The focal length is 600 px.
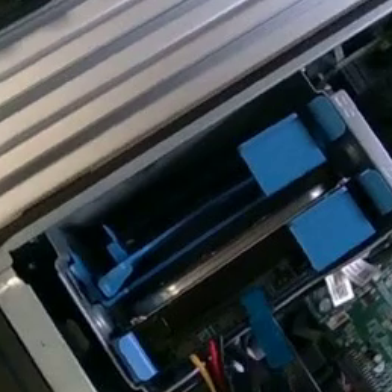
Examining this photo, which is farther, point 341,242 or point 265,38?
point 265,38

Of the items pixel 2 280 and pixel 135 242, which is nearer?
pixel 2 280

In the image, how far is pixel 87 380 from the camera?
191 millimetres

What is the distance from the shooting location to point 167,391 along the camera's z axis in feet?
0.67

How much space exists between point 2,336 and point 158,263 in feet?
0.23

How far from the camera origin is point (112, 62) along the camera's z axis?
0.38 metres

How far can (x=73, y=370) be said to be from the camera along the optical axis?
19.2cm

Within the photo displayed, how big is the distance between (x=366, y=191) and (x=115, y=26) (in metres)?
0.23

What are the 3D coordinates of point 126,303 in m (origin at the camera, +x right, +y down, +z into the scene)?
(-0.027, 0.042, 0.234)

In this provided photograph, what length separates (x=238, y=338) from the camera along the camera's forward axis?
0.21 metres

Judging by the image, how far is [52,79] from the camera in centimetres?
37.9

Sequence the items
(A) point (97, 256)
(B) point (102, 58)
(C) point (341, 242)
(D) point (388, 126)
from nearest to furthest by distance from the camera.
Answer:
(C) point (341, 242)
(A) point (97, 256)
(D) point (388, 126)
(B) point (102, 58)

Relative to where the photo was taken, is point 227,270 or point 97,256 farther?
point 97,256

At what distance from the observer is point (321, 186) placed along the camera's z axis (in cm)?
22.7

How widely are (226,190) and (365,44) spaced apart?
0.271 ft

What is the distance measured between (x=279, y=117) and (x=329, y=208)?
1.74 inches

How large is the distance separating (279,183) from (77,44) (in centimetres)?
21.8

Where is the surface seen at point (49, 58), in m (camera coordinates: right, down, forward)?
(-0.094, -0.089, 0.380)

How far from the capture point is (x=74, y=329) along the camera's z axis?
0.652 feet

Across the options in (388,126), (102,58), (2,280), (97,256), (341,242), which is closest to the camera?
(2,280)

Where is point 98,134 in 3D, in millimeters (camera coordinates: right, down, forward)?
(-61, -40, 378)

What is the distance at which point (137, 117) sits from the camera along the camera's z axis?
381mm

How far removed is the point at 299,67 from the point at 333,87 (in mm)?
49
